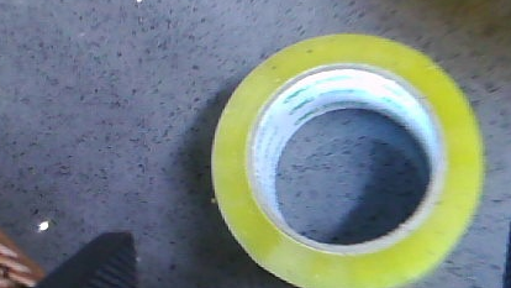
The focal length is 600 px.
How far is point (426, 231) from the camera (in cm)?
24.0
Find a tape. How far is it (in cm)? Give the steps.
Location: (326, 73)
Opposite edges: (212, 165), (481, 165)
Size in pixels = 481 − 212 = 269 px
Physical size ≈ 11.4 cm
Distance = focal length × physical size / size in pixels = 600 × 11.4 / 269 = 25.4 cm
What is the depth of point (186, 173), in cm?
31.2
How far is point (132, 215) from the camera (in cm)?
30.6
